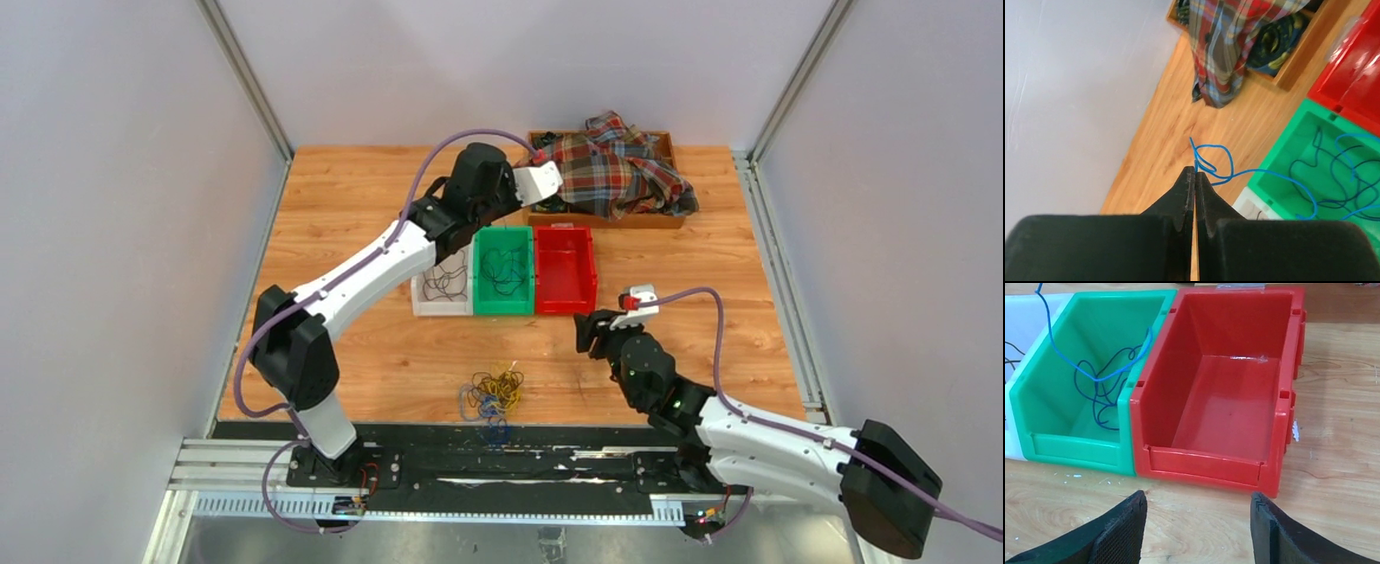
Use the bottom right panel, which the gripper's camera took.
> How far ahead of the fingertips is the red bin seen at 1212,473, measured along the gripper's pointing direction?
roughly 7 cm
